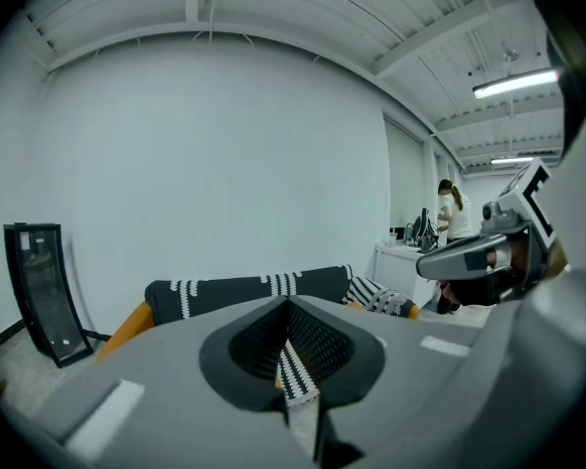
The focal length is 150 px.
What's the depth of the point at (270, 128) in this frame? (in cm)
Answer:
about 96cm
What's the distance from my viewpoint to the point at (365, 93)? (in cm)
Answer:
about 131cm
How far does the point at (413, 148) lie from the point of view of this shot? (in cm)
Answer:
about 205cm
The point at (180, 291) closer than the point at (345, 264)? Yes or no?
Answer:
yes
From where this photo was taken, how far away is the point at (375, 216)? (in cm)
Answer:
about 146cm
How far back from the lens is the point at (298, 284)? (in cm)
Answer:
about 109cm
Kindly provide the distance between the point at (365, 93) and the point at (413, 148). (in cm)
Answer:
about 147cm
